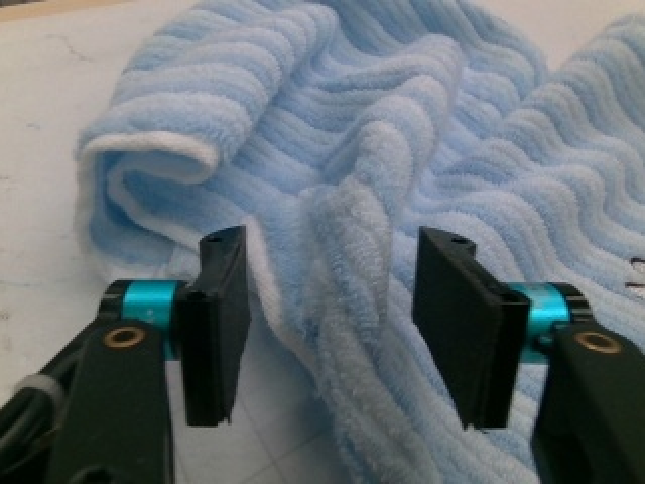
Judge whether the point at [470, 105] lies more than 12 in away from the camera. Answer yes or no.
No

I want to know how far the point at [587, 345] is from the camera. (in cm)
It's 6.9 cm away.

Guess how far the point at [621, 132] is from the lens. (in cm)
Somewhere near 19.6 cm.

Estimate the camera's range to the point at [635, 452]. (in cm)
About 5.1 cm.

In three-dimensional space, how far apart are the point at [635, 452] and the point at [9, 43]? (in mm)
My estimate is 305 mm.

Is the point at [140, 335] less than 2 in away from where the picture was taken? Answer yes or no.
No

